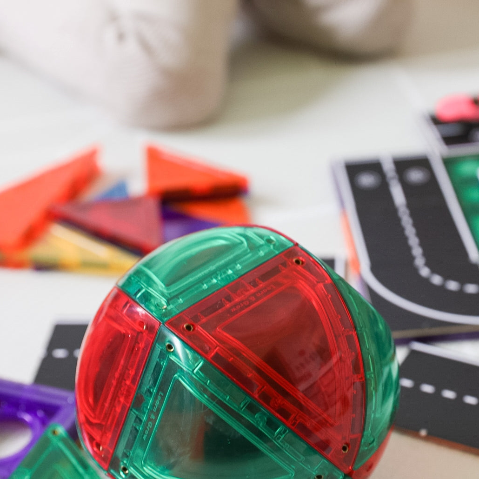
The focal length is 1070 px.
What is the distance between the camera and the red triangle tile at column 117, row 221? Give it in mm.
It's roughly 564 millimeters from the lens.

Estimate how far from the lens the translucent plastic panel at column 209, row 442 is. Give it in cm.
Around 36 centimeters.

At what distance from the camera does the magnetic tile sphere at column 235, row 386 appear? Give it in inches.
Looks like 14 inches.

